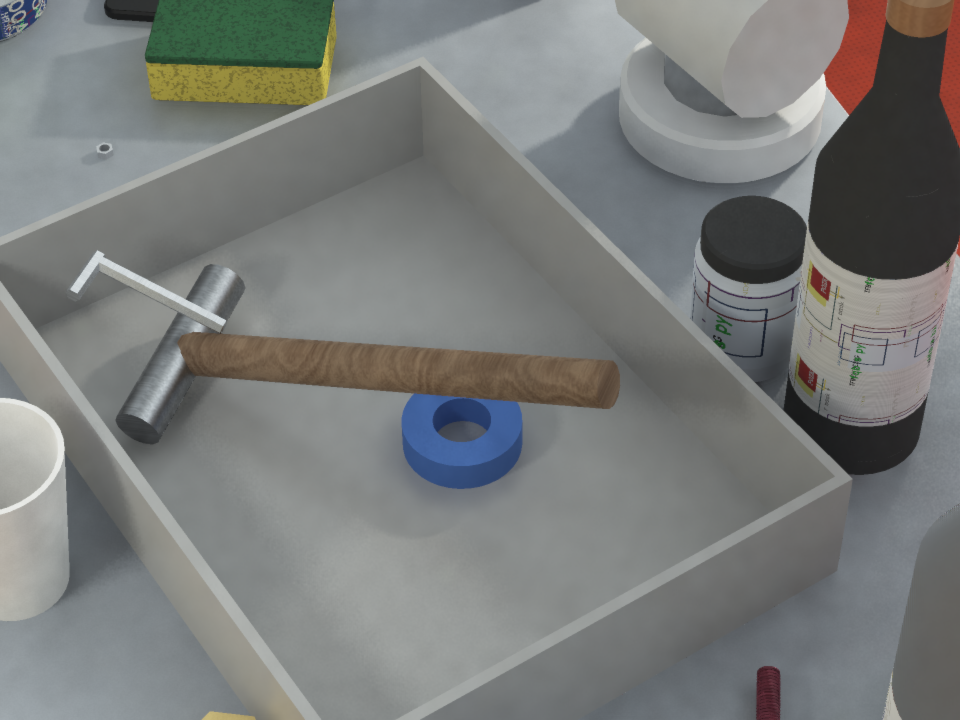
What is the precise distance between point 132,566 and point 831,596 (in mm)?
367

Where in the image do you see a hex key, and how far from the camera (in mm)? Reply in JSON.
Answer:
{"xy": [142, 286], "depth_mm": 1233}

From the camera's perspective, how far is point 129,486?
113.5 cm

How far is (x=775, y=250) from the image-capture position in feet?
3.951

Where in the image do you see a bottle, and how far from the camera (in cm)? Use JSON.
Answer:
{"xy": [879, 255], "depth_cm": 109.9}

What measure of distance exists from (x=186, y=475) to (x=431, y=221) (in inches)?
9.37

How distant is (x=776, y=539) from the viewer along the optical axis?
43.88 inches

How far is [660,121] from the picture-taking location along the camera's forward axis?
1368 mm

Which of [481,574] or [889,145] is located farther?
[481,574]

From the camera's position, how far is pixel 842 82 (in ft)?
9.422

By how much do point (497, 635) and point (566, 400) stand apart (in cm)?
12.8

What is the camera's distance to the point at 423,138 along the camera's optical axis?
1.386m

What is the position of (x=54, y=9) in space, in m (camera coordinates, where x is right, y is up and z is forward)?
(-0.286, 0.235, 1.506)

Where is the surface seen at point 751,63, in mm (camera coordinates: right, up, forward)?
(159, 174, 1313)

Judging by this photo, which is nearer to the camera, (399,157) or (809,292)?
(809,292)

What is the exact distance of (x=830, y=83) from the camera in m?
2.871

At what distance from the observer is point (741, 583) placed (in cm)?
112.3

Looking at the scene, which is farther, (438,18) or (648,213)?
(438,18)

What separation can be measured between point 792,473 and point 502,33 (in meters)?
0.449
